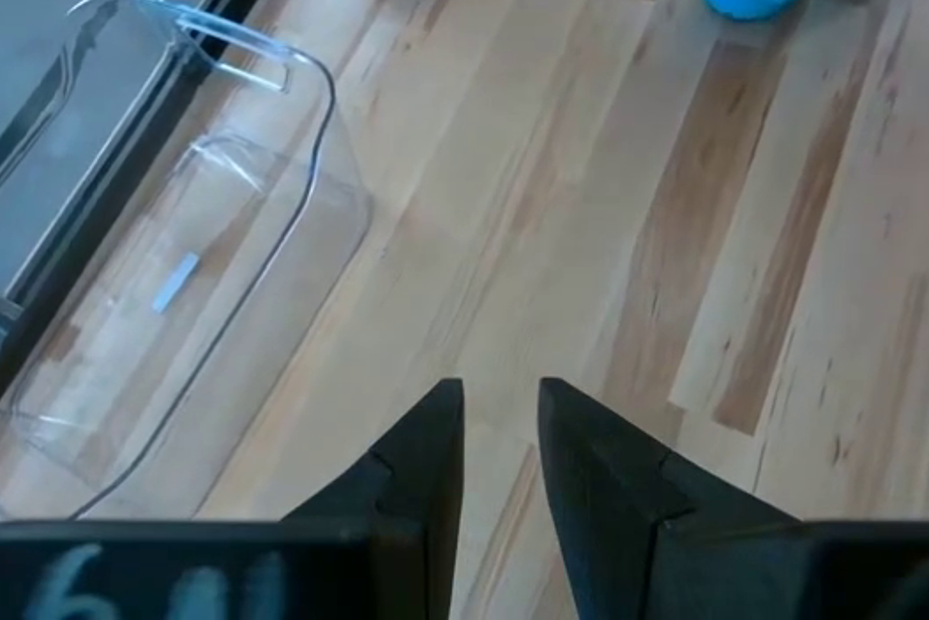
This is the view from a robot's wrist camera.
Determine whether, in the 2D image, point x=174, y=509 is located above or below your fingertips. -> In the 2D image, point x=174, y=509 is below the fingertips.
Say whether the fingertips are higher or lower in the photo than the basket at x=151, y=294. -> In the photo, the fingertips appear lower than the basket at x=151, y=294.
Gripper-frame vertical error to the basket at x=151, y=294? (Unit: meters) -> Shift 0.059 meters down.
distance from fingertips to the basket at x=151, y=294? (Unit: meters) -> Something like 0.322 meters.
